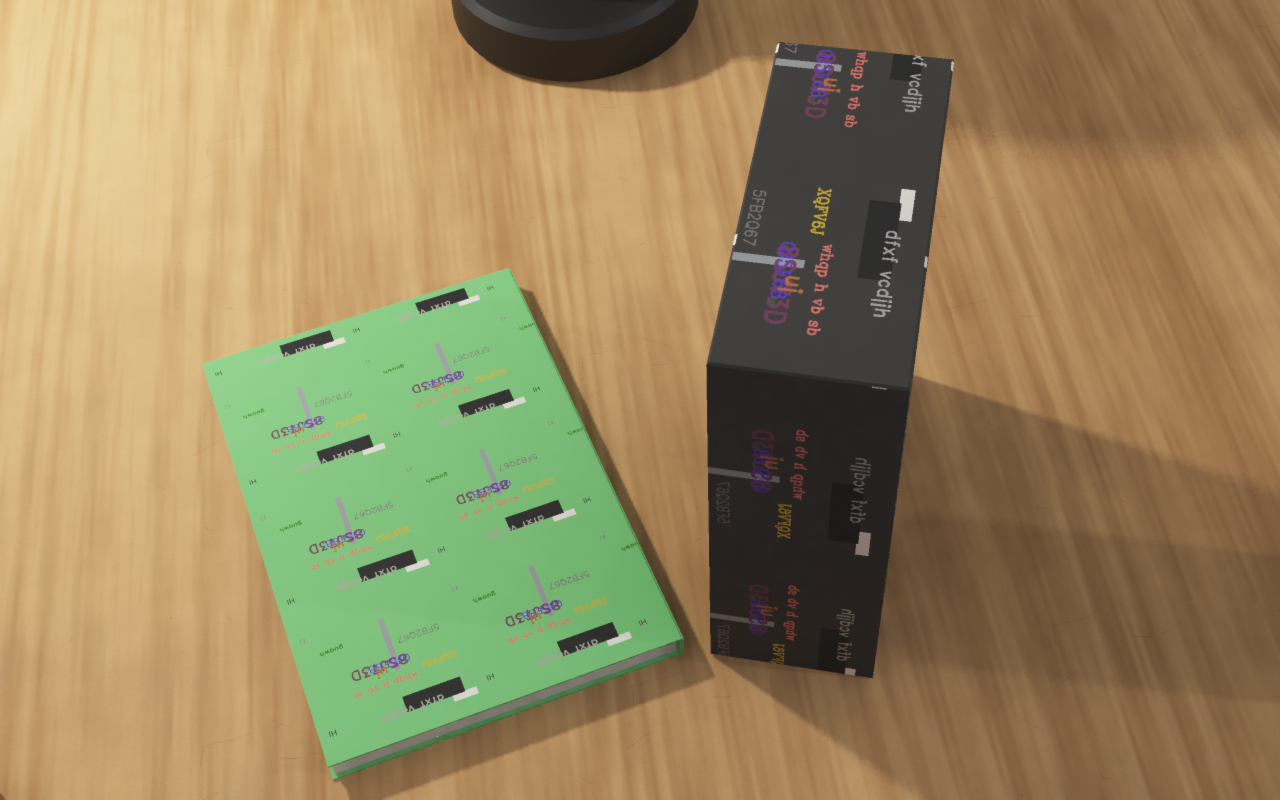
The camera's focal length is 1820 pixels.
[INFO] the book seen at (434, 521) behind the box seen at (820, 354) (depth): 17.7 centimetres
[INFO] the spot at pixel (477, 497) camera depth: 76.5 centimetres
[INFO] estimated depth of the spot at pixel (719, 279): 85.0 centimetres
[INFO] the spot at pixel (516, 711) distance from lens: 71.5 centimetres
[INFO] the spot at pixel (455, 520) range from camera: 75.8 centimetres
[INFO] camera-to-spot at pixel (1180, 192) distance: 87.3 centimetres
